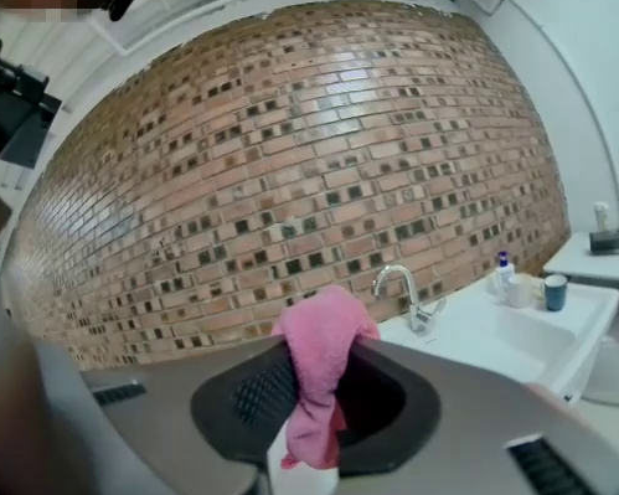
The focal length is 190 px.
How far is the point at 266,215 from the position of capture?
0.62 metres

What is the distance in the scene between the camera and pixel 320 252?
0.62m

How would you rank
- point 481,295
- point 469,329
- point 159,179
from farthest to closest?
1. point 159,179
2. point 481,295
3. point 469,329

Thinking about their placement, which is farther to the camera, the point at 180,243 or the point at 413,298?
the point at 180,243

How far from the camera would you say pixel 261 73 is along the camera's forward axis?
593mm

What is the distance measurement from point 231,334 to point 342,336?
0.71 metres

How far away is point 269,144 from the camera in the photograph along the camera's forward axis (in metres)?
0.61

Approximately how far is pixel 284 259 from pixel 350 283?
239mm

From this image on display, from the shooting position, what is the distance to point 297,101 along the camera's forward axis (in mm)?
595

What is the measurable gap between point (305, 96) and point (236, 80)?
12.84 inches

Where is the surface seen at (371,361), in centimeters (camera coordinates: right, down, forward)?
(2.6, 5.0, 7.2)

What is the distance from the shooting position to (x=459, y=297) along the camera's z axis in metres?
0.59

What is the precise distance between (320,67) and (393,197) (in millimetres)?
626

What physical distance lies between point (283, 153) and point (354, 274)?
49.1 cm

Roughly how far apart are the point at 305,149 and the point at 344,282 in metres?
0.48

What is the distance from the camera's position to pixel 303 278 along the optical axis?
0.63 meters

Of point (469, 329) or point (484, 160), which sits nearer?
point (469, 329)

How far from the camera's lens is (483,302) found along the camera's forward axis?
0.52m

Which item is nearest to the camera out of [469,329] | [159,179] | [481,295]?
[469,329]

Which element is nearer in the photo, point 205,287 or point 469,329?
point 469,329

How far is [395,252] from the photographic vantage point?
0.61 m

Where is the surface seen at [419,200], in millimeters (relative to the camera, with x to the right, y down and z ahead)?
(399, -169, 597)

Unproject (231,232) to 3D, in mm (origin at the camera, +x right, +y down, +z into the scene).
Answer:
(-275, -51, 631)
